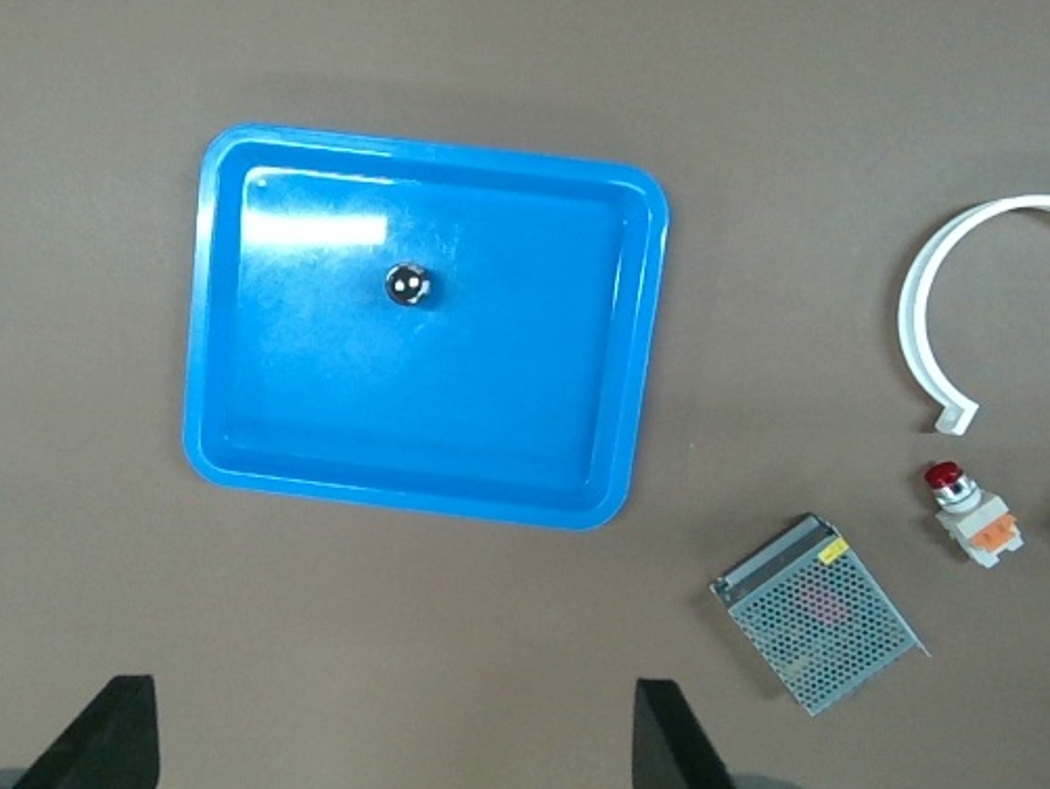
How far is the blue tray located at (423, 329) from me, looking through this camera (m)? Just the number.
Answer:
0.61
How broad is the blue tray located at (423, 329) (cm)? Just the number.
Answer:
33
